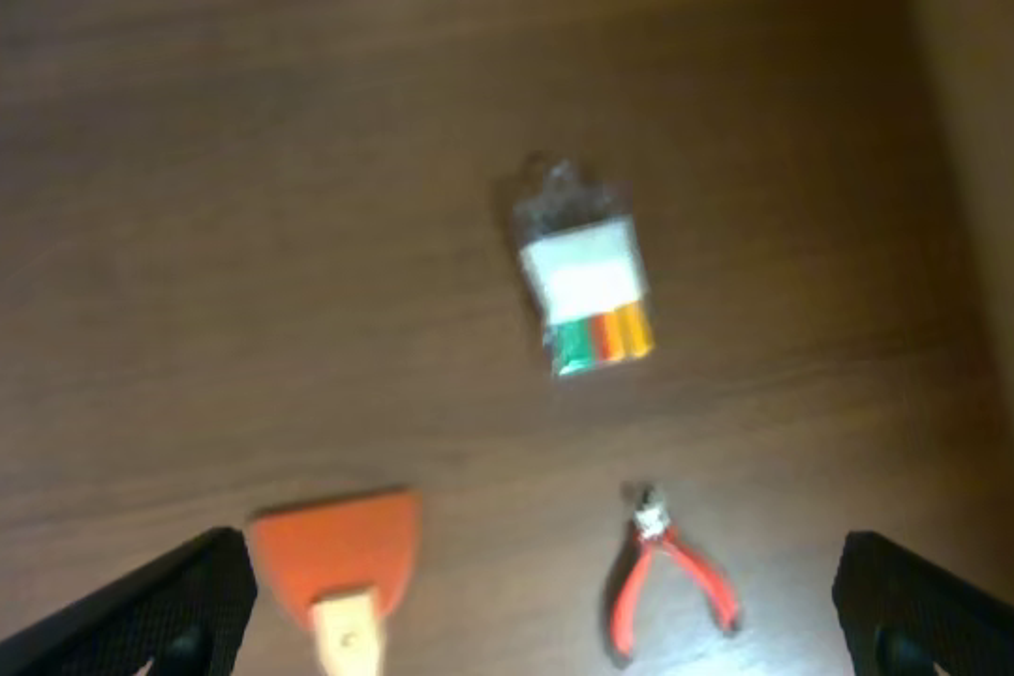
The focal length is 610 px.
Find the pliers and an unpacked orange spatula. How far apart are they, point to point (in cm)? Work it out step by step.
Pliers: at (652, 532), depth ≈ 38.2 cm
Unpacked orange spatula: at (337, 547), depth ≈ 36.6 cm
Offset across the image ≈ 19.3 cm
Depth offset = 38.2 - 36.6 = 1.6 cm
Distance = √(offset across the image² + depth offset²) = √(19.3² + 1.6²) = 19.4 cm
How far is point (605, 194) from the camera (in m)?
0.40
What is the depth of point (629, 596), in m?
0.37
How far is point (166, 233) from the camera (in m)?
0.38
